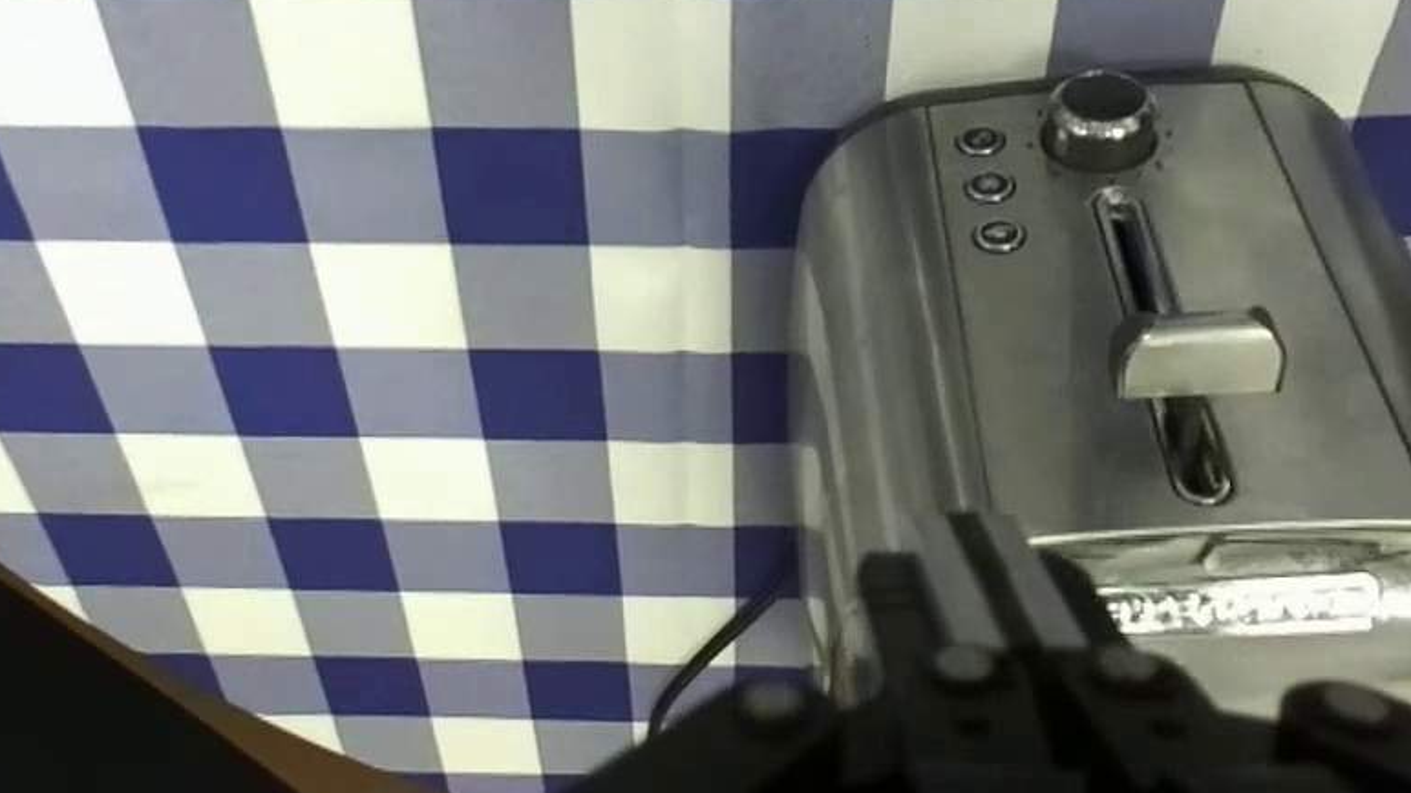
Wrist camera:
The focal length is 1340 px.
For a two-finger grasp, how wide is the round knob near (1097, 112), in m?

0.026 m.

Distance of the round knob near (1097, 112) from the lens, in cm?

32.7 cm.

